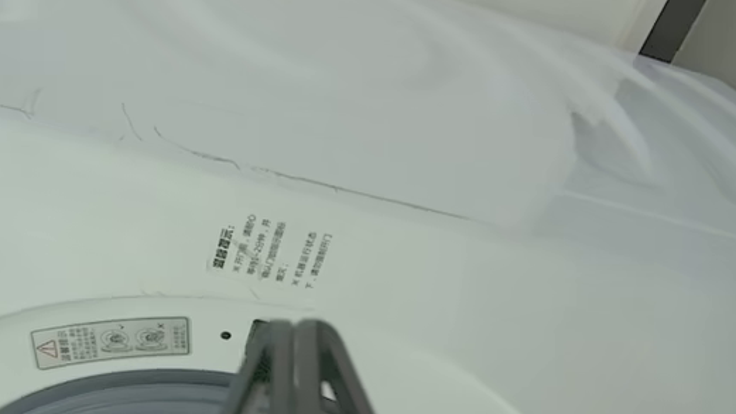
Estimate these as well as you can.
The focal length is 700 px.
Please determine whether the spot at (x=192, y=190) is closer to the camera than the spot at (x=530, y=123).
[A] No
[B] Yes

B

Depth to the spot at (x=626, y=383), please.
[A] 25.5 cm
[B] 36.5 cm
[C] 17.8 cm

B

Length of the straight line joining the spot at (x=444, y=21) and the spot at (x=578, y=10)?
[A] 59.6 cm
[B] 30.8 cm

B

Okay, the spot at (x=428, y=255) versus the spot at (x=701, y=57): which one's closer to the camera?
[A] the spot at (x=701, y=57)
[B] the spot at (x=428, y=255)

B

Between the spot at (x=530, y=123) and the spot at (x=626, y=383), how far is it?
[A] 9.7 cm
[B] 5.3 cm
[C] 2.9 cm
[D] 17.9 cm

D

